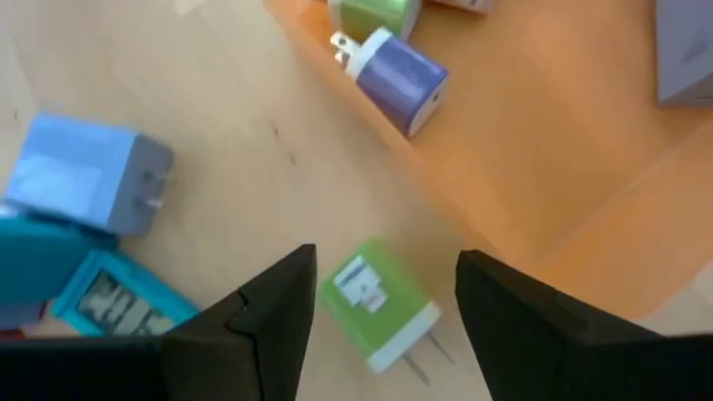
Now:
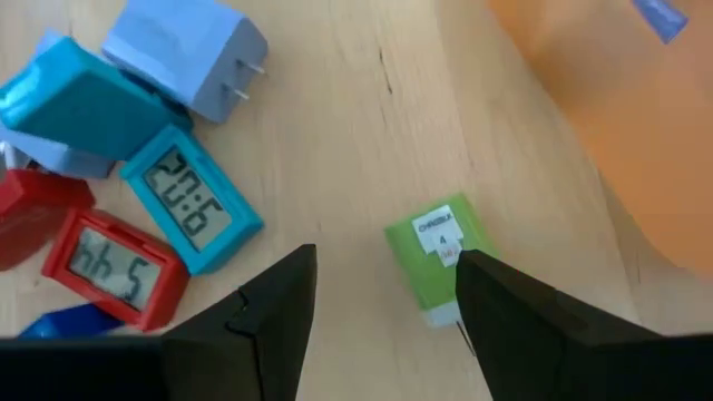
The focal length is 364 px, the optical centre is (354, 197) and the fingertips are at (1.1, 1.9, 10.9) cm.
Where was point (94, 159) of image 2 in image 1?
[21, 306]
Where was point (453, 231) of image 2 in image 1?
[371, 277]
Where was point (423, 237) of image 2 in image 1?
[346, 290]
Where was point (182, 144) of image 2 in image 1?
[109, 265]
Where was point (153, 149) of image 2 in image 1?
[81, 278]
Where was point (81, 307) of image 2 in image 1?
out of view
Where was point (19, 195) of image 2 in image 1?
out of view
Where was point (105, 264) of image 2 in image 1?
out of view
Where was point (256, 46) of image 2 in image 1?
[160, 156]
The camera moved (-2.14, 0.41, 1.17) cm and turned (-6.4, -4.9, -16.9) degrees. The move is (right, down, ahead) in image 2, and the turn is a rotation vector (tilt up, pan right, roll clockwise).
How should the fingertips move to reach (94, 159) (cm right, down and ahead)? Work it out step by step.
Same point in image 1: (21, 306)
Lens distortion: small
Corrected for the turn = (21, 306) rotated by (6.4, 4.9, 16.9) degrees = (67, 170)
Parallax in x = 67 - 94 = -27 px
Pixels from centre = 67 - 354 = -287 px
Depth = (focal length × move right - pixels from centre × move ahead) / parallax = (364 × (-2.14) - (-287) × 1.17) / (-27) = (-778.96 - (-335.79)) / (-27) = -443.17 / (-27) = 16.4 cm
Right of the camera ≈ -11.9 cm
Down from the camera ≈ -1.7 cm
Offset = (right, down, depth) - fingertips = (-11.9, -1.7, 16.4) - (1.1, 1.9, 10.9) = (-13.0, -3.6, 5.5) cm
Would the fingertips close on that exact spot? no
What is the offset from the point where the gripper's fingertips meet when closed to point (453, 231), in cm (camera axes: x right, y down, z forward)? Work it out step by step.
Same point in image 1: (371, 277)
Lens distortion: small
Corrected for the turn = (371, 277) rotated by (6.4, 4.9, 16.9) degrees = (384, 242)
Parallax in x = 384 - 453 = -69 px
Pixels from centre = 384 - 354 = 30 px
Depth = (focal length × move right - pixels from centre × move ahead) / parallax = (364 × (-2.14) - 30 × 1.17) / (-69) = (-778.96 - 35.1) / (-69) = -814.06 / (-69) = 11.8 cm
Right of the camera = (x - centre x) × depth / focal length = (453 - 354) × 11.8 / 364 = 3.2 cm
Down from the camera = (y - centre y) × depth / focal length = (231 - 197) × 11.8 / 364 = 1.1 cm
Offset = (right, down, depth) - fingertips = (3.2, 1.1, 11.8) - (1.1, 1.9, 10.9) = (2.1, -0.8, 0.9) cm
Would the fingertips close on that exact spot? maybe
